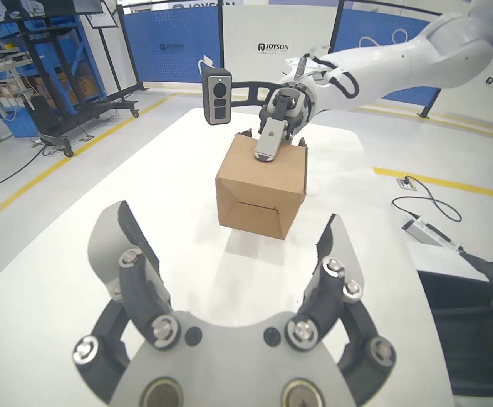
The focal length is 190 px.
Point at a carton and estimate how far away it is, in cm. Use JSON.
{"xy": [266, 172], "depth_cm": 17.4}
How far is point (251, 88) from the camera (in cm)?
27.1
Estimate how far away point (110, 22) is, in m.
2.05
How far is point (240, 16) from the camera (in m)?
2.15
